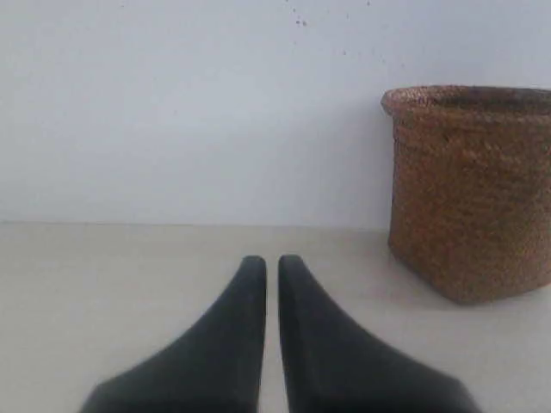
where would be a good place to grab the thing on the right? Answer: by its top rim
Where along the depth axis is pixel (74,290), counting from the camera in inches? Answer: 20.8 in
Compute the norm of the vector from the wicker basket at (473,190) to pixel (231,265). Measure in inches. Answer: 12.7 in
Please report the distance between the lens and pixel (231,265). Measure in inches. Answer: 23.3 in
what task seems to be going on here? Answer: it's not clear, but the gripper may be about to approach the container on the right.
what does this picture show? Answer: a brown, woven-looking basket stands on a pale surface against a plain light wall, with two dark gripper fingers pointing in from the bottom edge.
